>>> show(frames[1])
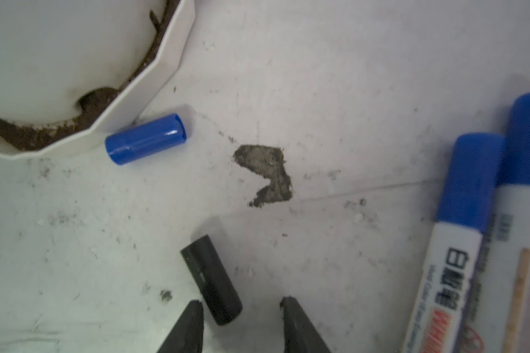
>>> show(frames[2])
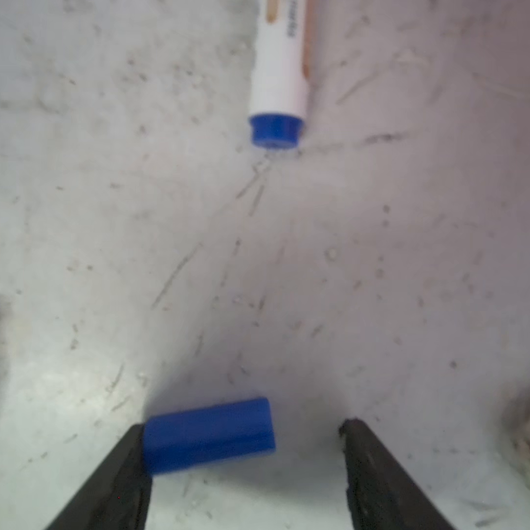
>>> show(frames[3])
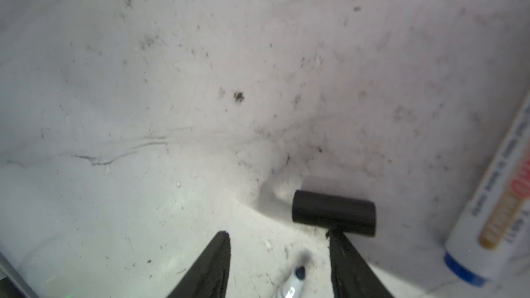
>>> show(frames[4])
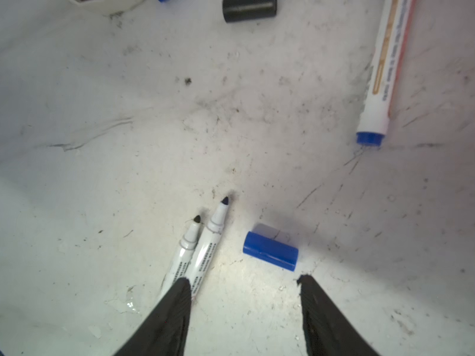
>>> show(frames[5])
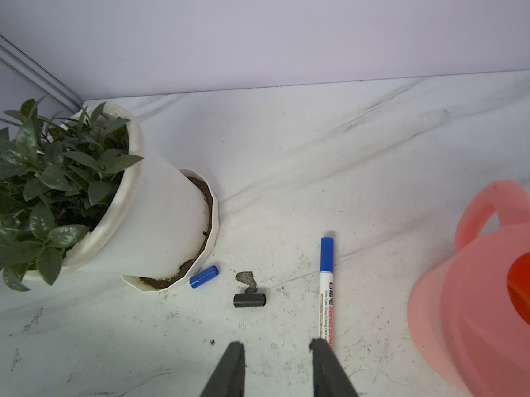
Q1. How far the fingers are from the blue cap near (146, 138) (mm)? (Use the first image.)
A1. ~82 mm

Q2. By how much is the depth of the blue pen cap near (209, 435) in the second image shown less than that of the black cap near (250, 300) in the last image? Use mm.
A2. 183 mm

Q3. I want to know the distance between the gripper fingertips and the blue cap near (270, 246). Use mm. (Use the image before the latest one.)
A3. ~38 mm

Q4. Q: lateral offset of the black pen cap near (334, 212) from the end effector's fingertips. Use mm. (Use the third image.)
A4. Right 25 mm

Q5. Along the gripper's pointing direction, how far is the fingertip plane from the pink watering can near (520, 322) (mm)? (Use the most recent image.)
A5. ~16 mm

